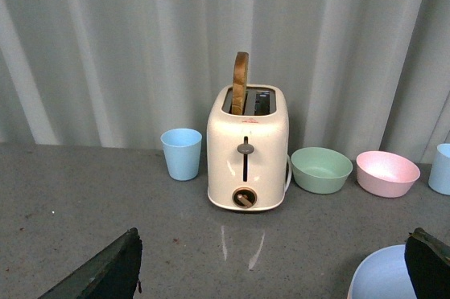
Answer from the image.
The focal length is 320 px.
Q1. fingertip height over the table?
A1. Around 28.1 cm.

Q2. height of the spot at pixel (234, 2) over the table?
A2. Around 31.8 cm.

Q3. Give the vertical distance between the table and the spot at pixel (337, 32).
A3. Around 27.5 cm.

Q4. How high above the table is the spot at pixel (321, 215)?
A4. Around 0.0 cm.

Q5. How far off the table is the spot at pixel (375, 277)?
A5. Around 1.8 cm.

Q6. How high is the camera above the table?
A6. Around 35.1 cm.

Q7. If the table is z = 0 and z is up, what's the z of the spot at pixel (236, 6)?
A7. Around 31.2 cm.

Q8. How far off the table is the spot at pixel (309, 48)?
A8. Around 24.2 cm.

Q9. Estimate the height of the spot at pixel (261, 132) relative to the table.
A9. Around 15.8 cm.

